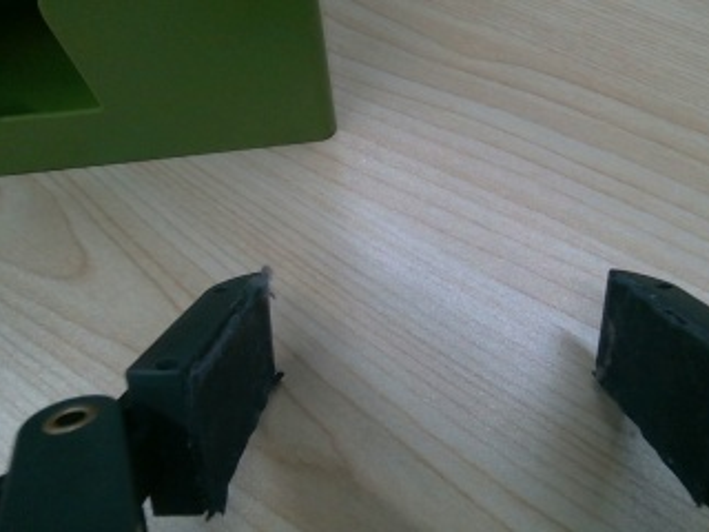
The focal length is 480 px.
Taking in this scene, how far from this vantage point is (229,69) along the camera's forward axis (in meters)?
0.152

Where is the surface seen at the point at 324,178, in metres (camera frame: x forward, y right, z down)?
(0.179, -0.011, -0.032)

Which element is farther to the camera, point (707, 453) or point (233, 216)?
point (233, 216)

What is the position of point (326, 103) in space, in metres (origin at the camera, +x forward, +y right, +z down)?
(0.168, -0.009, -0.057)

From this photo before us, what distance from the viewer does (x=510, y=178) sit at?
0.559 ft

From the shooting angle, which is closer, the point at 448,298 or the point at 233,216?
the point at 448,298

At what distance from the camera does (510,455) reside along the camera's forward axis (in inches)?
5.05

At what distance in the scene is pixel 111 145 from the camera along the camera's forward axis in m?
0.180

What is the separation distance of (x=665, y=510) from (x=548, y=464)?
3.1 cm

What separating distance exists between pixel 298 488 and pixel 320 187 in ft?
0.328

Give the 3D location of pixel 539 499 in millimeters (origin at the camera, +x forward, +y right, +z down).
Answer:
(123, 49, 62)

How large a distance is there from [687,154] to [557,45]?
0.240 feet

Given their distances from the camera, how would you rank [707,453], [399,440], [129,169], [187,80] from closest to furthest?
1. [707,453]
2. [399,440]
3. [187,80]
4. [129,169]

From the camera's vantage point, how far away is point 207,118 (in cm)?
17.0

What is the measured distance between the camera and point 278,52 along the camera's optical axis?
0.482 ft

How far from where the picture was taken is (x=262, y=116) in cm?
17.0

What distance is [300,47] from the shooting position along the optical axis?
0.480ft

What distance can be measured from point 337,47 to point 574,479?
189 millimetres

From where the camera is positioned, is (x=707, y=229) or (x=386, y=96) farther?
(x=386, y=96)

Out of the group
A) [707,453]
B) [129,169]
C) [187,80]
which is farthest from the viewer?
[129,169]

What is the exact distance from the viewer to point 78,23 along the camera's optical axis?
13.6cm

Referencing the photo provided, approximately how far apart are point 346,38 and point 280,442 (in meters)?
0.170

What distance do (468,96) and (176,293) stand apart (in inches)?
5.25
